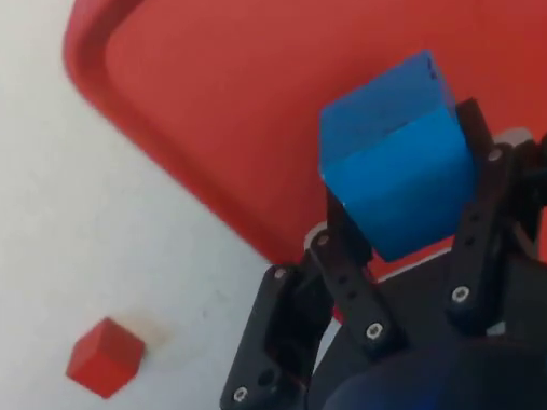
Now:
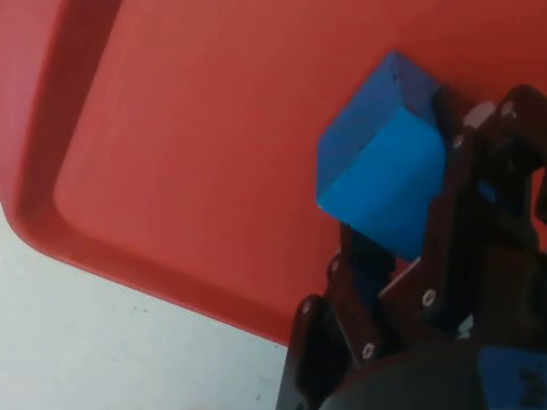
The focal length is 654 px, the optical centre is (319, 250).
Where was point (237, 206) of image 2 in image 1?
[276, 112]
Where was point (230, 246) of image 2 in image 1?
[251, 149]
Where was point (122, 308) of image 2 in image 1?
[117, 183]
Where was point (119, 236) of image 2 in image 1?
[152, 107]
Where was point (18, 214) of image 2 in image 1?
[79, 45]
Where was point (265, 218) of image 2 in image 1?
[296, 132]
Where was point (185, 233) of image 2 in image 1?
[216, 123]
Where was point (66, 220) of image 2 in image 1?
[108, 73]
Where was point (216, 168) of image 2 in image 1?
[274, 69]
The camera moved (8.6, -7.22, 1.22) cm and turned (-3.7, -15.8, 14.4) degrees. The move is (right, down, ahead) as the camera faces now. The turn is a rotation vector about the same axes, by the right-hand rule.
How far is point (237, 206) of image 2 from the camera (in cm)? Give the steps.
In image 1: (276, 112)
Lens distortion: small
Without the rotation = (276, 112) rotated by (3.7, 15.8, -14.4) degrees = (417, 58)
Parallax in x = 417 − 237 = 180 px
Pixels from centre = 417 − 319 = 98 px
Depth = (focal length × move right − pixels from centre × move ahead) / parallax = (654 × 8.6 − 98 × 1.22) / 180 = (5624.4 − 119.56) / 180 = 5504.84 / 180 = 30.6 cm
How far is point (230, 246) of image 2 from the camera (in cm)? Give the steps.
In image 1: (251, 149)
Lens distortion: small
Without the rotation = (251, 149) rotated by (3.7, 15.8, -14.4) degrees = (402, 103)
Parallax in x = 402 − 230 = 172 px
Pixels from centre = 402 − 319 = 83 px
Depth = (focal length × move right − pixels from centre × move ahead) / parallax = (654 × 8.6 − 83 × 1.22) / 172 = (5624.4 − 101.26) / 172 = 5523.14 / 172 = 32.1 cm
